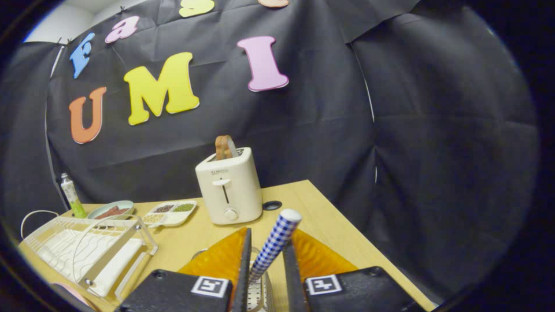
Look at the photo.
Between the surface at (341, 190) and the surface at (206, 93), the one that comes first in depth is the surface at (206, 93).
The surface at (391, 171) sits 69 cm from the camera.
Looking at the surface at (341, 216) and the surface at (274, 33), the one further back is the surface at (274, 33).
